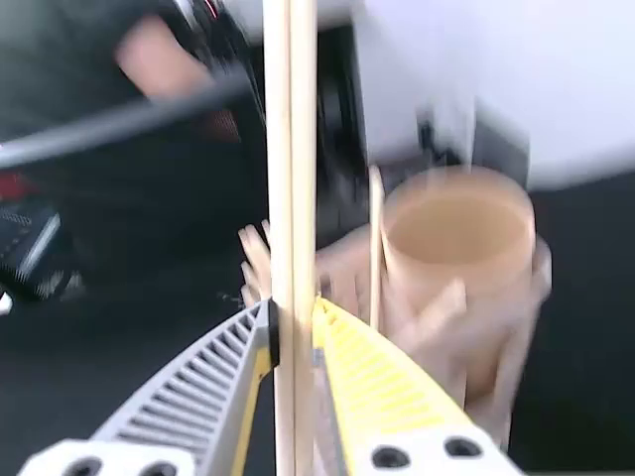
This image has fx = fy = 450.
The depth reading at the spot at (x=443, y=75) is 1689 mm.
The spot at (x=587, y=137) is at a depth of 1098 mm.
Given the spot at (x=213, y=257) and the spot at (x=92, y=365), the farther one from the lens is the spot at (x=213, y=257).
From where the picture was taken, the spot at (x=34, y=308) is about 517 mm away.
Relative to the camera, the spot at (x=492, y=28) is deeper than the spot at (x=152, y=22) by 785 mm.
